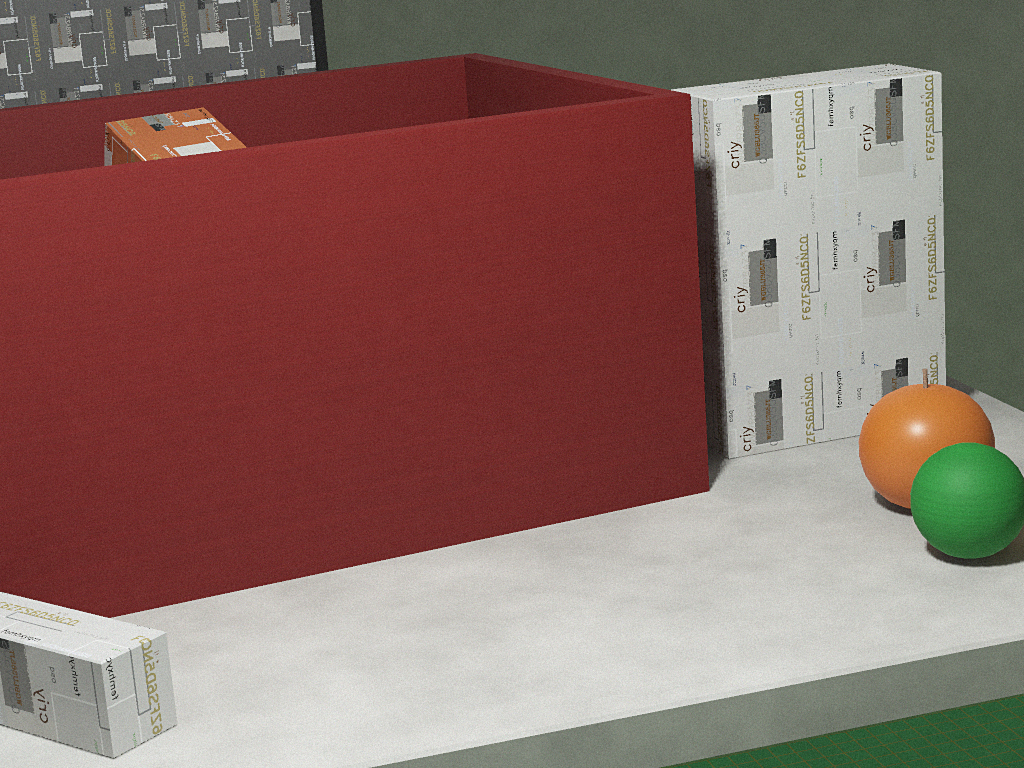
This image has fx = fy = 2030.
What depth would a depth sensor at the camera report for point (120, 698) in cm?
roughly 84.4 cm
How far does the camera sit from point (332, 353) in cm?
roughly 101.8 cm
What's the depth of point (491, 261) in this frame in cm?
roughly 104.1 cm
